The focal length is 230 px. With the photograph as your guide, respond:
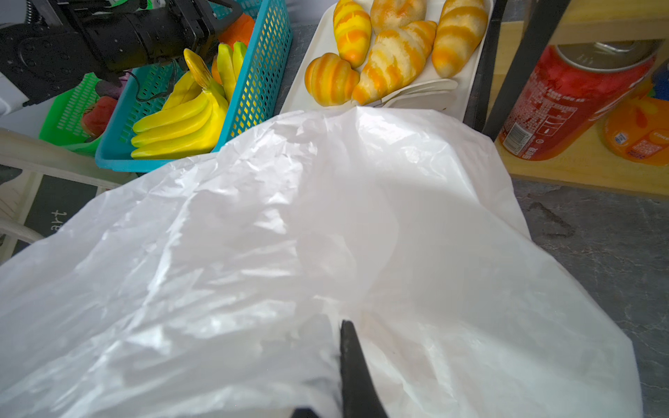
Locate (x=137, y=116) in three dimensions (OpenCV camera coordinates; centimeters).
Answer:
(-34.3, -13.5, 40.1)

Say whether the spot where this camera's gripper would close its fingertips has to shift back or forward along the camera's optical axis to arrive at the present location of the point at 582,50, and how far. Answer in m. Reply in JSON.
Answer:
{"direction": "forward", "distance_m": 0.056}

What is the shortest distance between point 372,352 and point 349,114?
126 mm

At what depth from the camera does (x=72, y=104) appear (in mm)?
513

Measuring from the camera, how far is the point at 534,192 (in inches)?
9.79

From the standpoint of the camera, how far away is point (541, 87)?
6.84 inches

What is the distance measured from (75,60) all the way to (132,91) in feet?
0.527

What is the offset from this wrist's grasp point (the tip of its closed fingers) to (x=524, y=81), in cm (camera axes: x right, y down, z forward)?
(11.5, -11.9, 4.9)

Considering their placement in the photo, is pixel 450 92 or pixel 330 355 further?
pixel 450 92

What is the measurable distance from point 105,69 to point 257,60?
0.177m

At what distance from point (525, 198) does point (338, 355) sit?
0.881 ft

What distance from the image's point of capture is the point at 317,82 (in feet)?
1.108

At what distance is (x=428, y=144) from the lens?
0.452 ft

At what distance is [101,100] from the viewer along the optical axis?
1.555ft

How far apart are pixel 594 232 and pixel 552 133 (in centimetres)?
10.6

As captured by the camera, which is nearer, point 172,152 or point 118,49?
point 118,49

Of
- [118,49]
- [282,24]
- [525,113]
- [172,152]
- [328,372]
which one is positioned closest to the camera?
[328,372]

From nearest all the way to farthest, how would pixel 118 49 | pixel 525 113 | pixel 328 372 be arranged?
1. pixel 328 372
2. pixel 525 113
3. pixel 118 49

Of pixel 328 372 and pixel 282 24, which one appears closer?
pixel 328 372

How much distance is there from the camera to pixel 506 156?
0.253m

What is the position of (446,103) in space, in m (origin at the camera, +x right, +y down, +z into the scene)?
(0.138, -0.116, 0.298)

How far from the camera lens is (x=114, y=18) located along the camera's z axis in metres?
0.280

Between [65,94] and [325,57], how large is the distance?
0.597 meters

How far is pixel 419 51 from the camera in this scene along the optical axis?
30.5 centimetres

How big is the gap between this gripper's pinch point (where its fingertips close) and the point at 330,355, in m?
0.019

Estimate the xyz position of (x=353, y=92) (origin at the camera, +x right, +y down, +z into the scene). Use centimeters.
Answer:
(2.2, -14.6, 33.6)

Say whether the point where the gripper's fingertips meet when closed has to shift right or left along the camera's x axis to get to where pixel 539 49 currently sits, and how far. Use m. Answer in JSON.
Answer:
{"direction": "right", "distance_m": 0.108}
